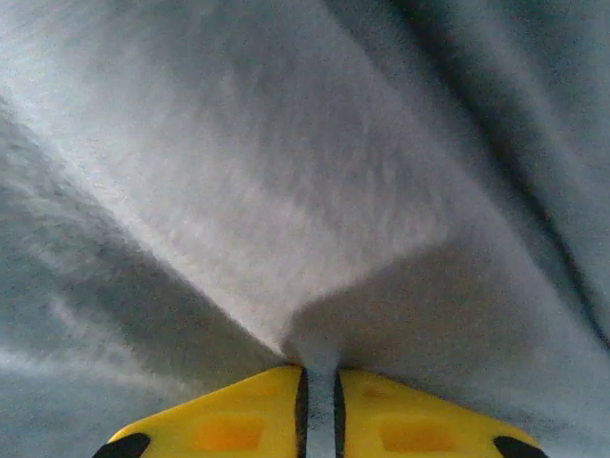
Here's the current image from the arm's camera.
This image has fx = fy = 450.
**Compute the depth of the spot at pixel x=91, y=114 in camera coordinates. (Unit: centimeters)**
about 6.9 centimeters

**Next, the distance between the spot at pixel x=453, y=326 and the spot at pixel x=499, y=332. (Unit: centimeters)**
about 1.0 centimeters

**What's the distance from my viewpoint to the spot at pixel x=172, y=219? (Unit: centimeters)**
about 7.7 centimeters

